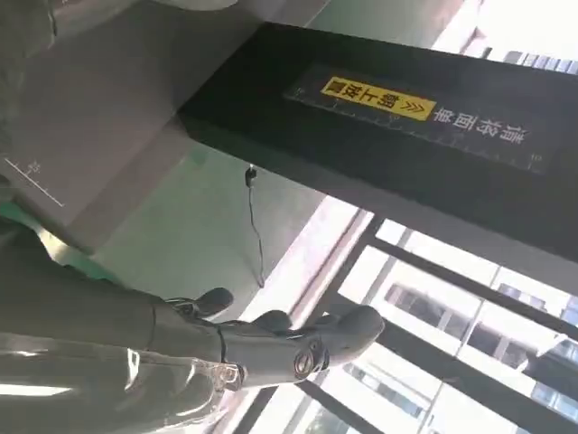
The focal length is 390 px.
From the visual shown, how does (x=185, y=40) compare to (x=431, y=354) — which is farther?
(x=431, y=354)

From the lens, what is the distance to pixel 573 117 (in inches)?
9.84

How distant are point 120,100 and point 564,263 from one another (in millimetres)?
322

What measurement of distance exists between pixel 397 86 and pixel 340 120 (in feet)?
0.174

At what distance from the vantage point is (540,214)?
0.226 meters

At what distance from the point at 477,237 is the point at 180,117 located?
0.881 ft

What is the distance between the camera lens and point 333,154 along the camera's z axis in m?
0.284

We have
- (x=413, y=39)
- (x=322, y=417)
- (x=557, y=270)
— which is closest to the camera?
(x=557, y=270)

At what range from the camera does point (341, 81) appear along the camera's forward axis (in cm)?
32.2

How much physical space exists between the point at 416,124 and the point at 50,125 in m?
0.258

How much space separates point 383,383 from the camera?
2671mm

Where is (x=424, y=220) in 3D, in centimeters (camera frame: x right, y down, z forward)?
(8.9, 0.2, 25.9)

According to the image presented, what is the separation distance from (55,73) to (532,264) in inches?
12.90

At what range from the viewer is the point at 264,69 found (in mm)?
358

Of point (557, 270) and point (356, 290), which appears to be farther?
point (356, 290)

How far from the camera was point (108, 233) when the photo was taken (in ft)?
1.153

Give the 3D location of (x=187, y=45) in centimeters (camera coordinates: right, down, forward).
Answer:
(-8.8, -14.8, 33.6)

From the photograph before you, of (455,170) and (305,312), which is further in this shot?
(305,312)

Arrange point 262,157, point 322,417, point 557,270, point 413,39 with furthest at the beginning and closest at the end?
point 322,417 > point 413,39 > point 262,157 > point 557,270

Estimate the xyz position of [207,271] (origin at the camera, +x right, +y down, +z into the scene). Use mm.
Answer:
(-111, 74, 527)

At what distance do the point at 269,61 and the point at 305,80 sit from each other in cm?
5.1

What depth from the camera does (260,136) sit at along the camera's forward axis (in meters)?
0.313

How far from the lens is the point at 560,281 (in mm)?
231
